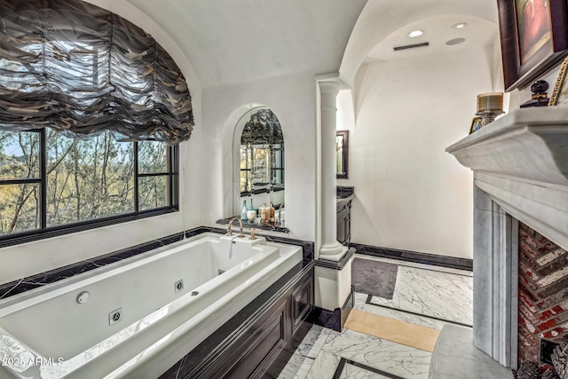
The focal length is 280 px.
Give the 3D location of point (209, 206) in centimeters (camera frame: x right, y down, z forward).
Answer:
(-84, 19, 314)

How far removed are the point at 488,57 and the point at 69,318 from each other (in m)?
4.88

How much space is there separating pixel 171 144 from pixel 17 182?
1.14 meters

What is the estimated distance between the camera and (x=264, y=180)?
3.08 m

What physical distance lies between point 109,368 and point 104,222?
56.8 inches

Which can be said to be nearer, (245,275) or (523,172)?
(523,172)

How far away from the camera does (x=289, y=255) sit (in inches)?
92.4

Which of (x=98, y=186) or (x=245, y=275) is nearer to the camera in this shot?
(x=245, y=275)

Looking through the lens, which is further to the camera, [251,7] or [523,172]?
[251,7]

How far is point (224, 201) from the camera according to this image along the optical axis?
3088 mm

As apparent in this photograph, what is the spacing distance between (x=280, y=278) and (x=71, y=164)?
5.94ft

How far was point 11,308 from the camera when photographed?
1552mm

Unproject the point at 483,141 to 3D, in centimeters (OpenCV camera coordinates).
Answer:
(76, -18, 107)

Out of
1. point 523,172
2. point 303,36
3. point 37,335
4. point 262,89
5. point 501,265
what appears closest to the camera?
point 523,172

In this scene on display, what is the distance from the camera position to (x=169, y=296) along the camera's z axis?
2.34 metres

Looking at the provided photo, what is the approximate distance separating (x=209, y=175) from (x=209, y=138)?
0.41 metres

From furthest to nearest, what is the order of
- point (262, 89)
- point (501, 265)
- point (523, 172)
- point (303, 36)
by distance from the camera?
point (262, 89) → point (303, 36) → point (501, 265) → point (523, 172)

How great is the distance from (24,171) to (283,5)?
2.15 m

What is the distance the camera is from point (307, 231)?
8.46ft

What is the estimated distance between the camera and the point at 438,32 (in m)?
3.13

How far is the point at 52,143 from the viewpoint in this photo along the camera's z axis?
2.02 m

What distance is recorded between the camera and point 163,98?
2.56 m

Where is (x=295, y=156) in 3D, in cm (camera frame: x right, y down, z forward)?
(10, -30, 258)
